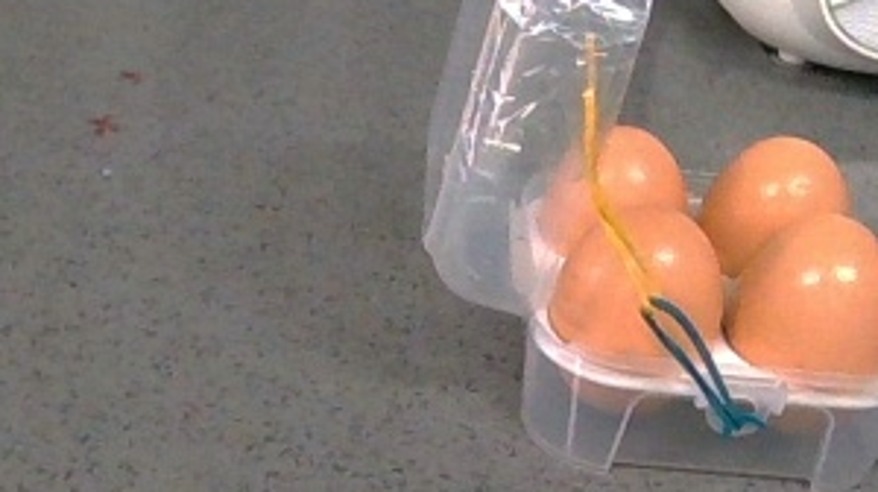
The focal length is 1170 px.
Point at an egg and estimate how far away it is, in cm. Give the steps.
Position in the image: (818, 306)
Edges: (810, 370), (822, 215)
Size in the image = √((822 − 810)² + (370 − 215)²) = 155 px
Actual size ≈ 3.8 cm
Distance from the camera = focal length × actual size ÷ size in the image = 1170 × 3.8 ÷ 155 = 28.7 cm
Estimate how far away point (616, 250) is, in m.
0.283
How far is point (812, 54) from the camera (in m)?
0.525
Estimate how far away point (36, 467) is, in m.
0.290
